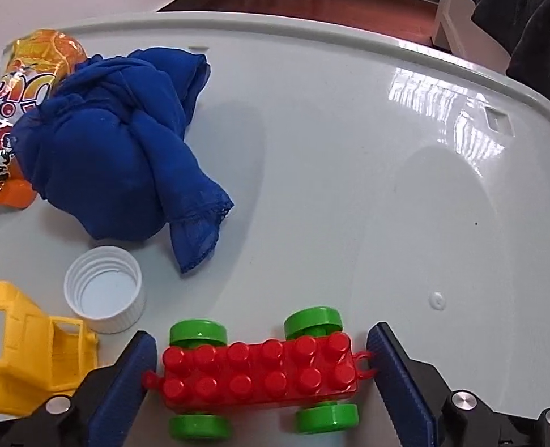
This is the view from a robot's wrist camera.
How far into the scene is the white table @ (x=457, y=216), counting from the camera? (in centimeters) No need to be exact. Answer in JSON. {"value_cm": 15}
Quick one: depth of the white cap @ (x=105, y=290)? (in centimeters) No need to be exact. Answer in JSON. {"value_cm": 13}
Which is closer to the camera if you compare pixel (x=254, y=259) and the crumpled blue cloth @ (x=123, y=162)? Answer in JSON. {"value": "crumpled blue cloth @ (x=123, y=162)"}
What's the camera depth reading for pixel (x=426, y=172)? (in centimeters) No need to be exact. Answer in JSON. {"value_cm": 17}
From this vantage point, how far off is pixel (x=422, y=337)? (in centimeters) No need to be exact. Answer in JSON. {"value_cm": 12}
